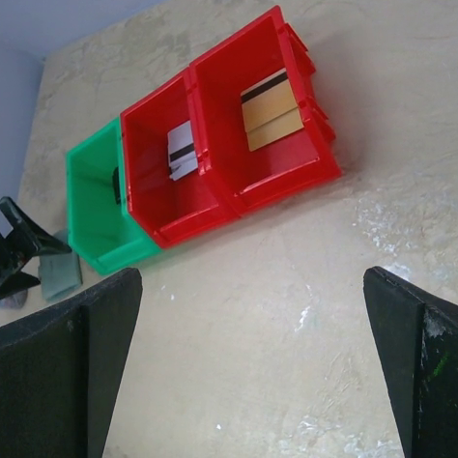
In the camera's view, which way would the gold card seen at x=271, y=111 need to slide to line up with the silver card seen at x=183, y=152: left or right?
left
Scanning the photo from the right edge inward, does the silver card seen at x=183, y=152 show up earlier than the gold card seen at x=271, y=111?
no
